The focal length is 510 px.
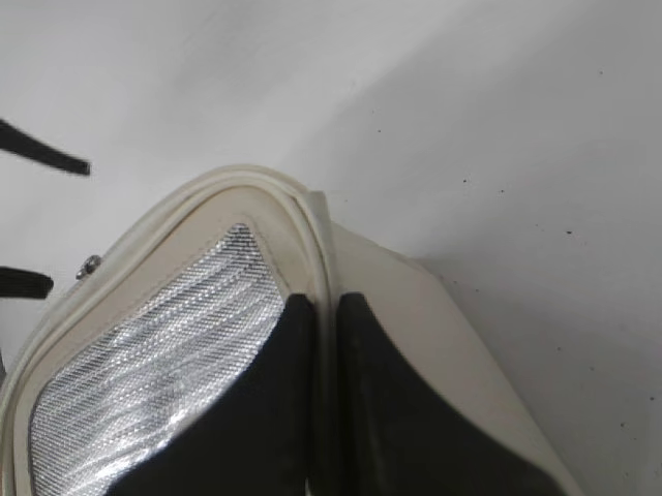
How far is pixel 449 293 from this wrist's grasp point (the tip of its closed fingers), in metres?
0.12

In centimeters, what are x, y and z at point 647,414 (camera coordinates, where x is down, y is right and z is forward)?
(6.7, 11.2, 18.3)

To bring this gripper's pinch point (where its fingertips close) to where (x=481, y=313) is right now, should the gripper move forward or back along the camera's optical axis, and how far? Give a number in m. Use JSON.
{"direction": "forward", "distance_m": 0.098}

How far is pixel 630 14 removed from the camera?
0.720 ft

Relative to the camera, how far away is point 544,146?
224 mm

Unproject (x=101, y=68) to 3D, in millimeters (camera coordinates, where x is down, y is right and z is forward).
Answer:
(-125, -181, 399)

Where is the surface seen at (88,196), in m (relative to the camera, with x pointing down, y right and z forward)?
(-0.023, -0.176, 0.368)

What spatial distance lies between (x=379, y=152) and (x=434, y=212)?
0.05 meters

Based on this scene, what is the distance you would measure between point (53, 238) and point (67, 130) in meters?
0.09

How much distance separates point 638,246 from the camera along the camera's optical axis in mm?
198

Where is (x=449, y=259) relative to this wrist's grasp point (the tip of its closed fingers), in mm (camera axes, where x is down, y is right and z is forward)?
(-11, 54, 110)

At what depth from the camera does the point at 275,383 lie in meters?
0.08

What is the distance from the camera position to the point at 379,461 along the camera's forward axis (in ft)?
0.20

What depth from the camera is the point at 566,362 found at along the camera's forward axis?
0.654ft

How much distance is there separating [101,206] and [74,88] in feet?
0.39

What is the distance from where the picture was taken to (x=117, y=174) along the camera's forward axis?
359mm

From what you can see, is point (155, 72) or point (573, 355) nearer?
point (573, 355)

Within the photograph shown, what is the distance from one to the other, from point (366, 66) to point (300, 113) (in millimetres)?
46

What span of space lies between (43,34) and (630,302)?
0.50 metres

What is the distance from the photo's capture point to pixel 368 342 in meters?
0.09

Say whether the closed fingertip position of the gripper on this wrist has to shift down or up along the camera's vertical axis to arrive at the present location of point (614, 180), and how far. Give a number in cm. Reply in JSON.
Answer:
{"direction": "up", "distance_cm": 4.5}

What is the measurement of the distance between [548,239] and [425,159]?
0.07 m

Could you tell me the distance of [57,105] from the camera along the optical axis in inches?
16.41

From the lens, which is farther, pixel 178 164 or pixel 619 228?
pixel 178 164
